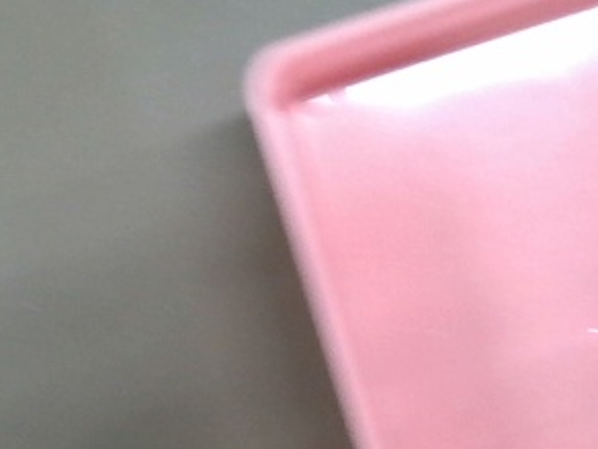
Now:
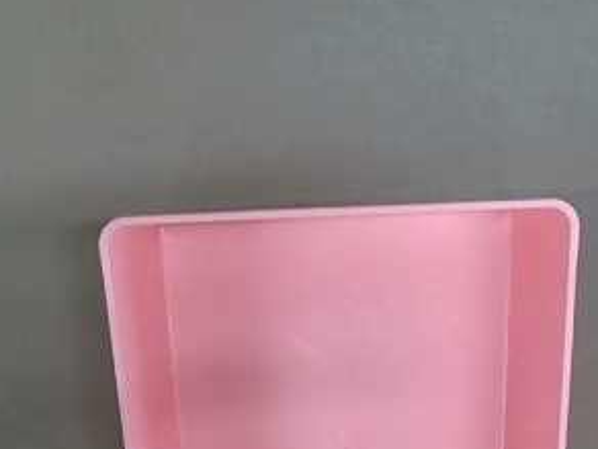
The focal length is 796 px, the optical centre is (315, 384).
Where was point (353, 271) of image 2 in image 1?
[572, 97]
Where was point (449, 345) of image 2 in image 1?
out of view
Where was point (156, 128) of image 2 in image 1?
out of view
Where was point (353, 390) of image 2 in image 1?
out of view
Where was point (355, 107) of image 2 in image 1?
out of view
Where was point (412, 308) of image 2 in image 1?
out of view
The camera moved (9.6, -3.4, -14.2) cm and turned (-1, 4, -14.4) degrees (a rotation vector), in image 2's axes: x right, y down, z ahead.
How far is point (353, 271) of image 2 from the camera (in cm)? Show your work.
In image 1: (572, 97)
Lens distortion: small
With the camera's turn undone = (572, 97) rotated by (1, -4, 14.4) degrees = (577, 153)
Shift in x = 577 − 353 = 224 px
Pixels from centre = 577 − 315 = 262 px
Depth = (focal length × move right − pixels from centre × move ahead) / shift = (796 × 9.6 − 262 × (-14.2)) / 224 = (7641.6 − (-3720.4)) / 224 = 11362 / 224 = 50.7 cm
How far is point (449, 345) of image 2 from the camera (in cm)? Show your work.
In image 1: out of view, so can't triangulate
Estimated depth ≈ 51.6 cm
